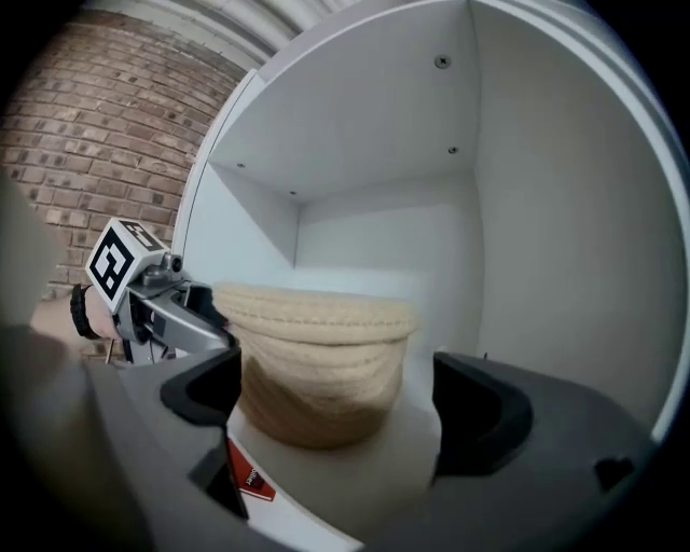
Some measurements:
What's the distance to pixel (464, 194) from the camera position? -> 20.4 cm
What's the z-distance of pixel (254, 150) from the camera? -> 20.2 cm
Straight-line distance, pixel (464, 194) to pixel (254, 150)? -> 33.6 cm
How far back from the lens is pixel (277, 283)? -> 36.7 cm
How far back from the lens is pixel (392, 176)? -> 25.5 cm
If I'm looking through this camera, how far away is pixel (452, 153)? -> 17.2 cm
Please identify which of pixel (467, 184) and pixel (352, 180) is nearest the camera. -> pixel (467, 184)
